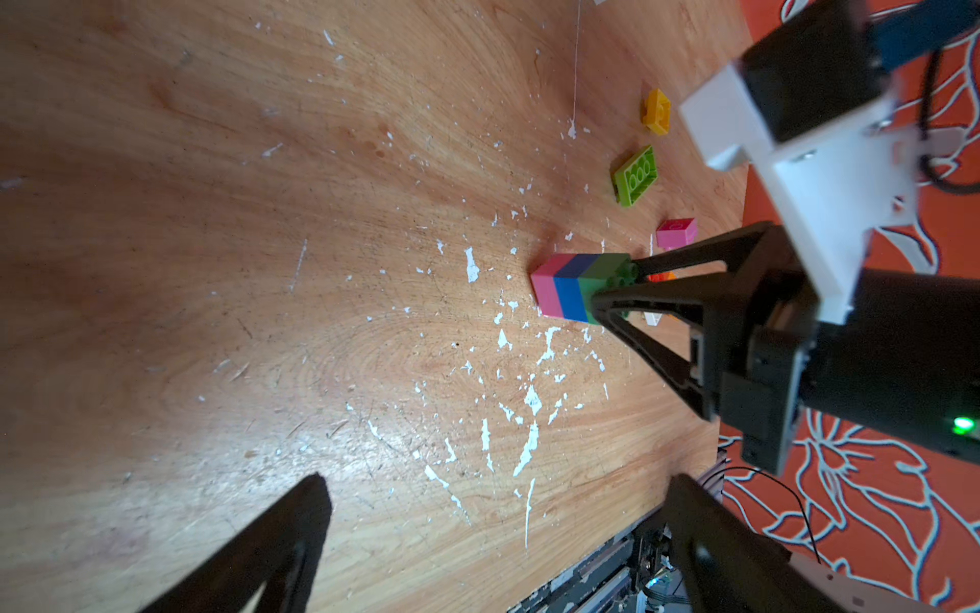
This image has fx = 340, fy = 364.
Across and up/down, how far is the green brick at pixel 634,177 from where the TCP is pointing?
Right by 0.128 metres, up by 0.037 metres

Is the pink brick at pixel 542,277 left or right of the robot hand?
Right

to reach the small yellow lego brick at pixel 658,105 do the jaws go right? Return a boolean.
True

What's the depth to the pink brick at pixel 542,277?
Around 0.230 metres

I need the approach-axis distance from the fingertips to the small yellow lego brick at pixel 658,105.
Around 0.321 metres

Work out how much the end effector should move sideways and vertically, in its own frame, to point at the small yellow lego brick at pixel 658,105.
Right by 0.162 metres, up by 0.093 metres

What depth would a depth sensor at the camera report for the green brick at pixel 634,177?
Around 0.316 metres

